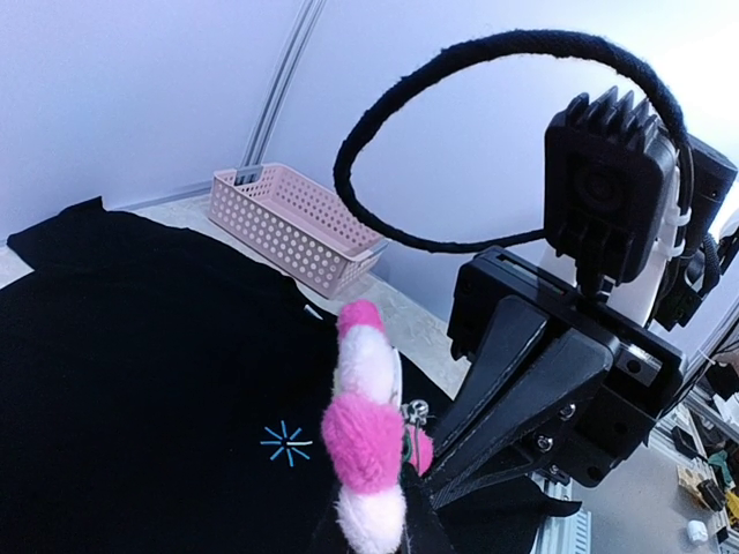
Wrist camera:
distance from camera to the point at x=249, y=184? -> It's roughly 744 millimetres from the lens.
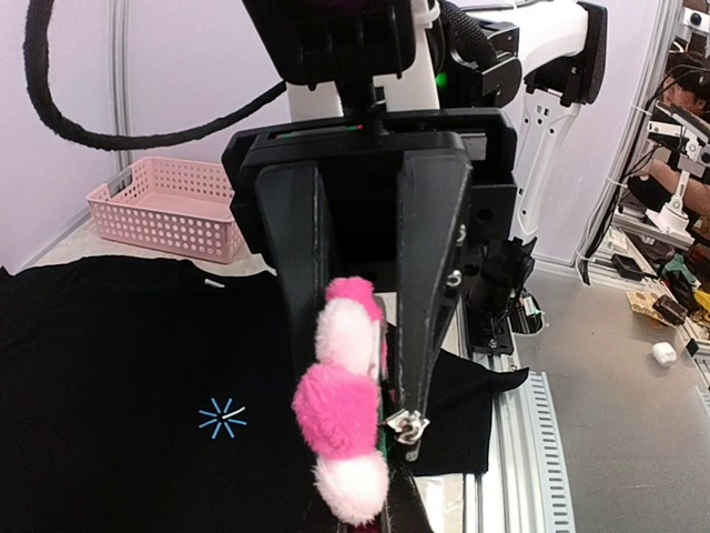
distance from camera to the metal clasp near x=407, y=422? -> It's roughly 81 millimetres from the lens.
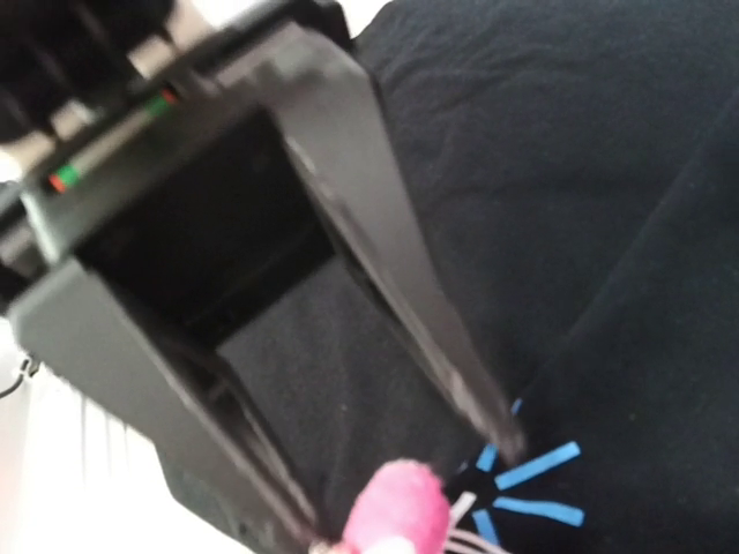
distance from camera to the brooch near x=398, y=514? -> It's roughly 83 millimetres from the lens.
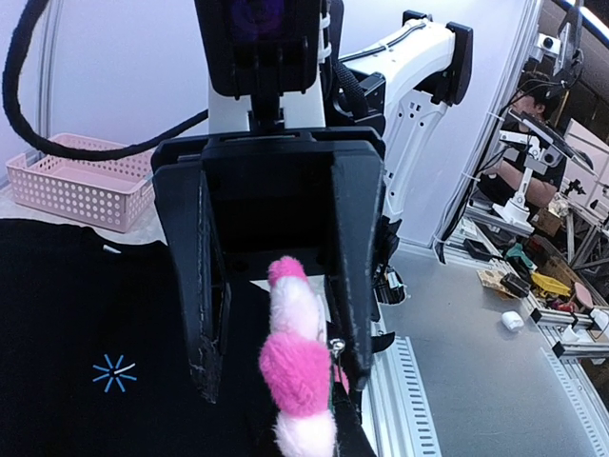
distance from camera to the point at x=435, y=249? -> It's roughly 788 millimetres from the lens.
